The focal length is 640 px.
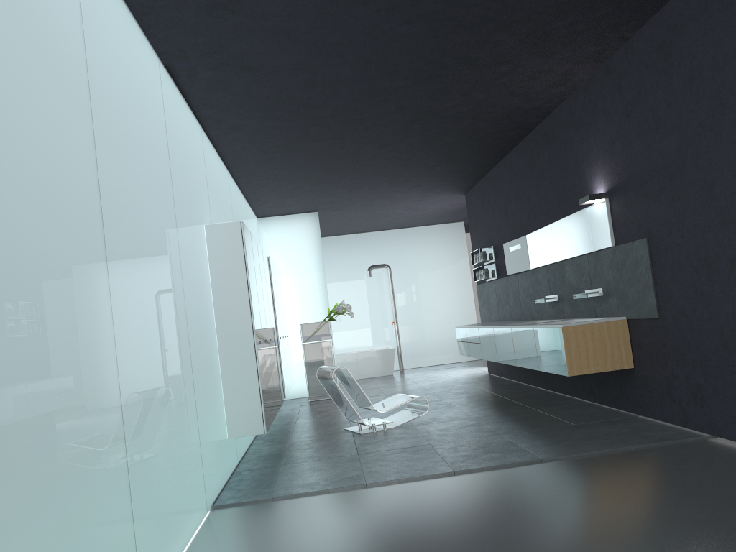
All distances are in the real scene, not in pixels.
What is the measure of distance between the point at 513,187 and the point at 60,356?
28.2 ft

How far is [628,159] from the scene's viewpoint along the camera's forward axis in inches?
256

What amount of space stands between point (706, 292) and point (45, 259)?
5076mm

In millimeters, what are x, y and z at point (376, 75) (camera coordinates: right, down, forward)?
(89, -2132, 6346)

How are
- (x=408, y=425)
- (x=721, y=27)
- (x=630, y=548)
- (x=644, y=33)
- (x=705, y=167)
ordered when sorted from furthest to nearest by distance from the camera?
1. (x=408, y=425)
2. (x=644, y=33)
3. (x=705, y=167)
4. (x=721, y=27)
5. (x=630, y=548)

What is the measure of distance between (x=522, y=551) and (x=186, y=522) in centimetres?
230

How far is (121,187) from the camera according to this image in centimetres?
384

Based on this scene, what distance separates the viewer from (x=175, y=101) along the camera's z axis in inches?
231

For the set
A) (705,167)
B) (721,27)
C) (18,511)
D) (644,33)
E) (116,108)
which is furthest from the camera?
(644,33)

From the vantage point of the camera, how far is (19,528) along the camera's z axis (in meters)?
2.17

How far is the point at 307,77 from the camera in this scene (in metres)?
6.17

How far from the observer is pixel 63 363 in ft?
8.85

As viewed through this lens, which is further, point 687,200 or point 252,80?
point 252,80

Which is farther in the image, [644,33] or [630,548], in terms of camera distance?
[644,33]

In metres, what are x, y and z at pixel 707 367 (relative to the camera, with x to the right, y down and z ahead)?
(2.96, 0.68, 5.56)

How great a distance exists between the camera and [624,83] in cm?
639

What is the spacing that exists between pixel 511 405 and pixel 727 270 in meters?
4.06

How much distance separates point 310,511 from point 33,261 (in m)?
3.10

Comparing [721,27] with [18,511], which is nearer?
[18,511]

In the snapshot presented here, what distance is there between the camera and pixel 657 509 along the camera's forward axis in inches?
157

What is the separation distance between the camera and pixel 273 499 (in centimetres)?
536

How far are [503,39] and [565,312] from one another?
159 inches

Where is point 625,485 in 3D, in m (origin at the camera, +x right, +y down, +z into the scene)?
(1.84, 1.40, 4.56)
